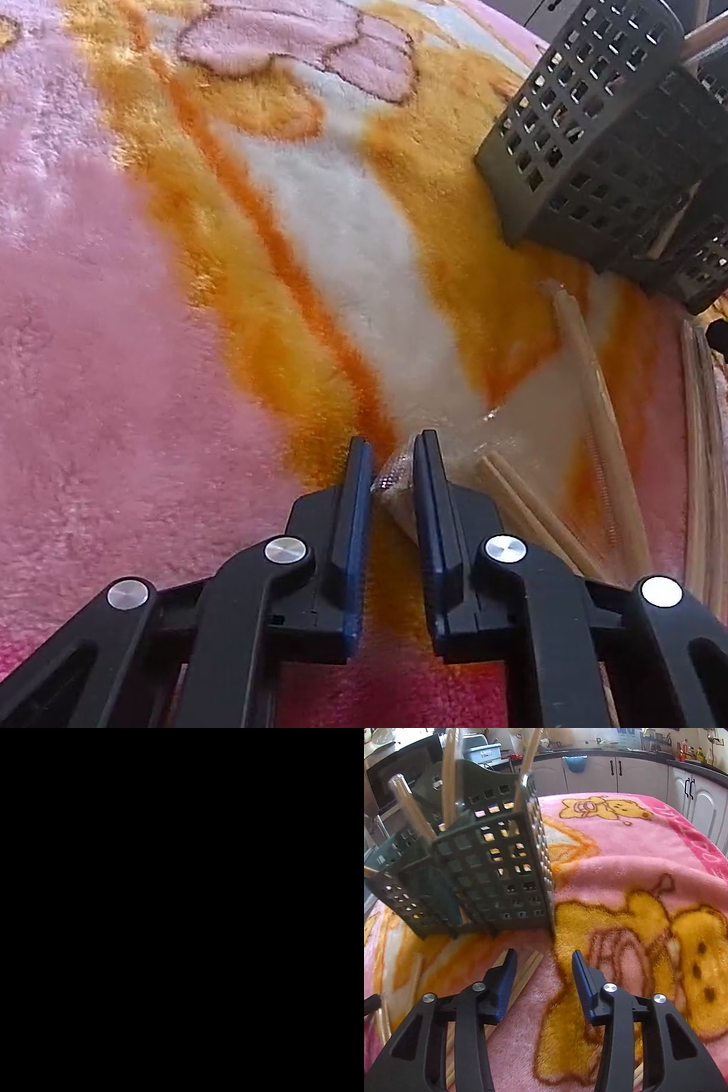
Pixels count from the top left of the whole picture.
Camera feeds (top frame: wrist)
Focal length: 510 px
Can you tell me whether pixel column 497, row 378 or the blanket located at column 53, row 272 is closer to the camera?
the blanket located at column 53, row 272
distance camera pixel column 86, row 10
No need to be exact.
167 millimeters
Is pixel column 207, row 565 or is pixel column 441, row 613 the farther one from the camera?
pixel column 207, row 565
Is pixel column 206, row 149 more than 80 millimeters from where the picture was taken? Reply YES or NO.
YES
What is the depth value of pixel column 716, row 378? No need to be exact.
251 millimeters
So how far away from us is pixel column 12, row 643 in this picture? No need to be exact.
68 millimeters
